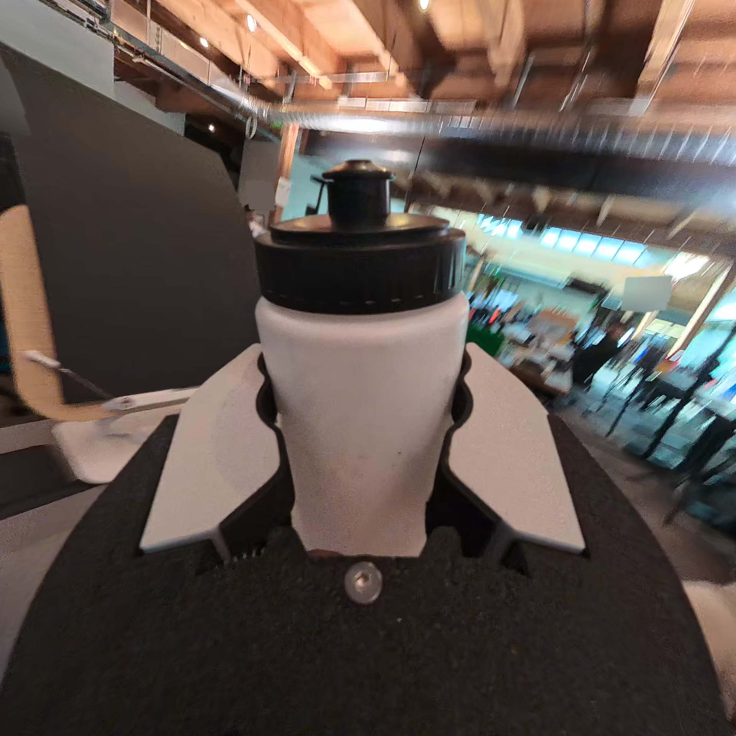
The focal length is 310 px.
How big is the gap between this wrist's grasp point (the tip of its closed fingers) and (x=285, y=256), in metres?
0.070

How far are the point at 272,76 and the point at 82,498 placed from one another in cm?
622.7

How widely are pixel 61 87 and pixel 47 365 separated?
368 millimetres

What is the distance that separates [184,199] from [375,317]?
54.3 centimetres

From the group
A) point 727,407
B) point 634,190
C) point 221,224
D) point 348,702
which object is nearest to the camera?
point 348,702

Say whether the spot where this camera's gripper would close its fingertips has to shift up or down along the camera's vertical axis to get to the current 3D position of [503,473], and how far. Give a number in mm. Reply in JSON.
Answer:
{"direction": "down", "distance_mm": 34}

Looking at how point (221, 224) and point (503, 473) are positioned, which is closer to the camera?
point (503, 473)

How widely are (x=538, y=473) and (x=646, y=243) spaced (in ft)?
21.929

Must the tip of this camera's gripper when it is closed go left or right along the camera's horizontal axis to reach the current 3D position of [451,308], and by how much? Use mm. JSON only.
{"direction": "right", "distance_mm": 25}

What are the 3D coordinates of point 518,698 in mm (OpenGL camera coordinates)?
(19, -41, -38)

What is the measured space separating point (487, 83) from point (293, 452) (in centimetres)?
493.0

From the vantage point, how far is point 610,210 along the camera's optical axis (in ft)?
15.755

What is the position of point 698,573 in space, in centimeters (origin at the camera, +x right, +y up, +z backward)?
(182.1, -113.4, -170.2)

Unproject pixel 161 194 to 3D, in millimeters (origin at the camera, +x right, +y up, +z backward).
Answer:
(-297, 249, -444)

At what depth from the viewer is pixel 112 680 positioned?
40mm

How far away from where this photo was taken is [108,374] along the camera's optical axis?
13.65 inches

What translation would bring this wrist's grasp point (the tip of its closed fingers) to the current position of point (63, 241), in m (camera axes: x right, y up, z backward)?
(-0.330, 0.128, -0.193)

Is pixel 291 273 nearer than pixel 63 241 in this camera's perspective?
Yes

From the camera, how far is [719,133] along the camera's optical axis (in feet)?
8.174

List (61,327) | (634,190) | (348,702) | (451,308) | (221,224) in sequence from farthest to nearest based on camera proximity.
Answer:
(634,190) > (221,224) > (61,327) > (451,308) > (348,702)

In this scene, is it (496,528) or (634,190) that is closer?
(496,528)

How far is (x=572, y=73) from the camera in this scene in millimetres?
3135

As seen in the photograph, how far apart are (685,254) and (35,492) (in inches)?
269.90

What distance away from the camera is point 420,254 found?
0.076m

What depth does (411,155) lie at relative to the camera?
4410 mm

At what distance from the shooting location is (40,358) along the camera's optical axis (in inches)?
11.96

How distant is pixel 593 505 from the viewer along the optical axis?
0.064 m
